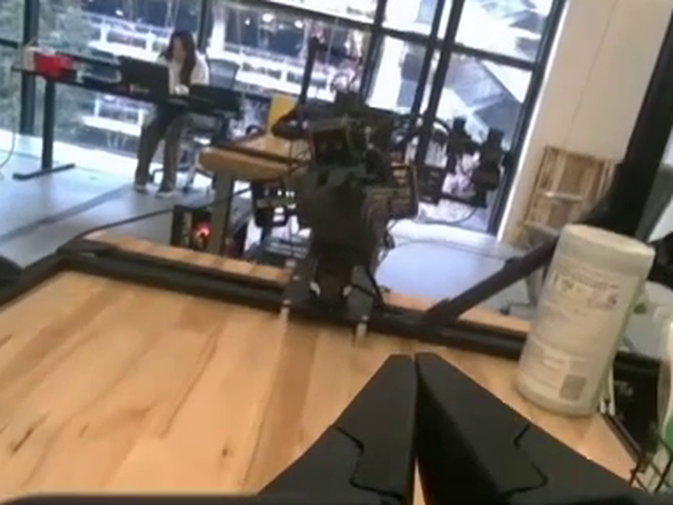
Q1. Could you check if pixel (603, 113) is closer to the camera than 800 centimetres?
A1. Yes.

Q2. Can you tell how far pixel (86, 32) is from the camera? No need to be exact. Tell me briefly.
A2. Relative to the camera, pixel (86, 32) sits at a depth of 471 centimetres.

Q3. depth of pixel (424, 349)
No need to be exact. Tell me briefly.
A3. Seen from the camera, pixel (424, 349) lies at a depth of 77 centimetres.

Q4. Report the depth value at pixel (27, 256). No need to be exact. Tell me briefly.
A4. Measured from the camera, pixel (27, 256) is 300 centimetres away.

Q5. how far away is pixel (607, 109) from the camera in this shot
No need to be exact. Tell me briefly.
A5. Measured from the camera, pixel (607, 109) is 462 centimetres away.

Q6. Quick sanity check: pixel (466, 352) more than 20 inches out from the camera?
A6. Yes.

